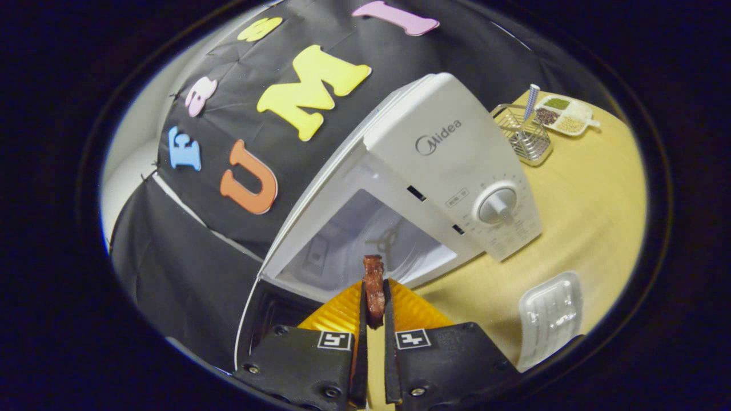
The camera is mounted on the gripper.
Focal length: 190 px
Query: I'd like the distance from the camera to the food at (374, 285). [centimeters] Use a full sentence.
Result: From the lens, the food at (374, 285) is about 11.8 cm away.
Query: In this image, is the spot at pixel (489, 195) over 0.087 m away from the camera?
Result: Yes
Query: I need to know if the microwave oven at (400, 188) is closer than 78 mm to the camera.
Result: No
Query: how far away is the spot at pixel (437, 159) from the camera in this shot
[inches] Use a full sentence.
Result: The spot at pixel (437, 159) lies at roughly 4.4 in from the camera.
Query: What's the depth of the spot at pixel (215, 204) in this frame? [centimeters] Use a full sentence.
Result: The spot at pixel (215, 204) appears at a camera distance of 71.0 cm.
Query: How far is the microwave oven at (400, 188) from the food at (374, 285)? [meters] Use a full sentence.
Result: As the crow flies, the microwave oven at (400, 188) to the food at (374, 285) is 0.092 m.
